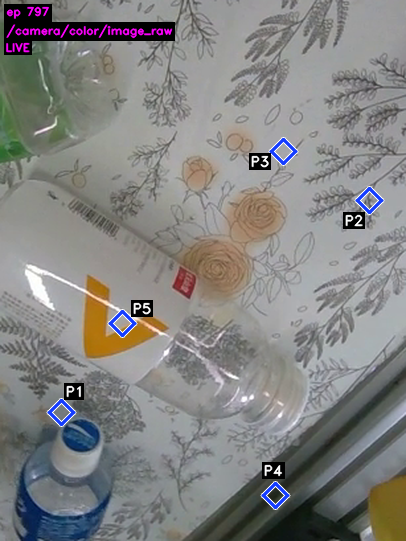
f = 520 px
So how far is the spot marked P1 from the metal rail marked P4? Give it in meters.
0.166

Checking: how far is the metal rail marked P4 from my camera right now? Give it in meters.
0.388

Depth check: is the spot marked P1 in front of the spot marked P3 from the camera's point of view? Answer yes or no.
no

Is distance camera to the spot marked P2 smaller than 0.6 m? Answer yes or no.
yes

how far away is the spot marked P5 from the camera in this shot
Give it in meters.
0.238

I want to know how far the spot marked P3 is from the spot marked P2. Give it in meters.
0.050

